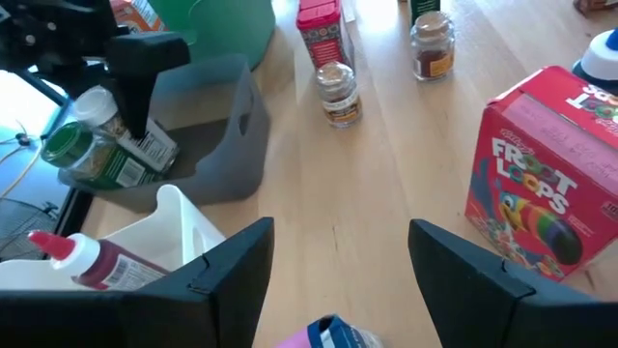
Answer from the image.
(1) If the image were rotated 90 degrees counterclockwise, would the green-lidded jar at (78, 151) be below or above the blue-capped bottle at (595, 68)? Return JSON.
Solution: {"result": "below"}
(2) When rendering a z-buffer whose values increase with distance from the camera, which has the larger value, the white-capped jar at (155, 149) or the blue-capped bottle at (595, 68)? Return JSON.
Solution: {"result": "the white-capped jar"}
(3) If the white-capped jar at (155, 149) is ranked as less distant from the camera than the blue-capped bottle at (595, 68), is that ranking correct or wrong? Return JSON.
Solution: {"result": "wrong"}
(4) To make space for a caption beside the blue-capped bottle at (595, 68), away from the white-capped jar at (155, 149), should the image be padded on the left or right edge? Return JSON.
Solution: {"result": "right"}
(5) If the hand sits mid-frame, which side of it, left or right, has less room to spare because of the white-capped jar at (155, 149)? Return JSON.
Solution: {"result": "left"}
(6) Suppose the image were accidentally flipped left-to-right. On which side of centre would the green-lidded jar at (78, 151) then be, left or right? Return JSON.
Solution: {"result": "right"}
